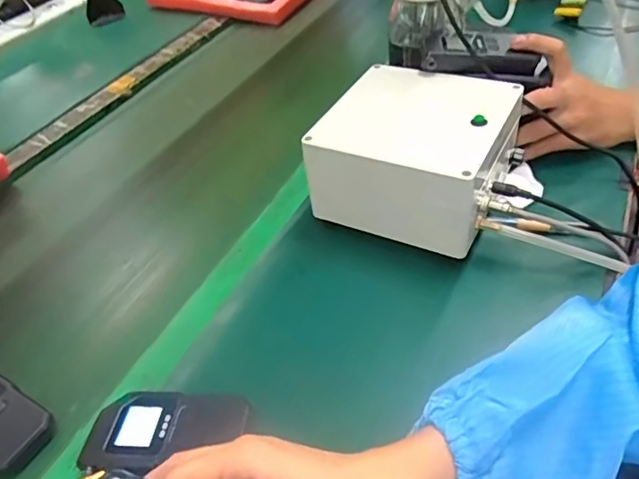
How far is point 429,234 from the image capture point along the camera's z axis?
0.471m

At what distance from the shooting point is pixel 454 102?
490 mm

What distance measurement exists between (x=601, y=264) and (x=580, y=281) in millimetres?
22

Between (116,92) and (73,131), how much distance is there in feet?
0.339

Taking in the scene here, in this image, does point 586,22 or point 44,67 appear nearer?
point 586,22

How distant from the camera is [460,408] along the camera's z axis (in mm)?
324

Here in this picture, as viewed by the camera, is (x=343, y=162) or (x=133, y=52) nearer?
(x=343, y=162)

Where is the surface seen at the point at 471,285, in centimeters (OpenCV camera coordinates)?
(14.0, 4.2, 49.0)

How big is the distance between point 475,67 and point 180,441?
0.425 meters

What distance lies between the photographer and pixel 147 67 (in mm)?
847

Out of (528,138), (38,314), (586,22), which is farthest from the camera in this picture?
(586,22)

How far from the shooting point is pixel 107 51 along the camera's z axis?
3.068ft

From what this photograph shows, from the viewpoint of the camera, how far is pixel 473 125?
461 millimetres

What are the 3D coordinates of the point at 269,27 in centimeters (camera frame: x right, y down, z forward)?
(-8.9, -38.3, 95.7)

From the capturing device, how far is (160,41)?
0.931 meters

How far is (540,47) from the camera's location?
520mm

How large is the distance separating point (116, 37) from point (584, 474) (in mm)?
985

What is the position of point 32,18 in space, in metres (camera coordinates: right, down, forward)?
(-0.540, -0.417, 1.000)

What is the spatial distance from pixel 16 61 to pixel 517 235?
911 millimetres

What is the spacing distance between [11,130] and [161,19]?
337 mm

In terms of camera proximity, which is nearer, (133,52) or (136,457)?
(136,457)

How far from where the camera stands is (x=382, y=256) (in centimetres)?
50.5

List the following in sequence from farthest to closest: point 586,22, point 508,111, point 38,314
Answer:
1. point 586,22
2. point 38,314
3. point 508,111
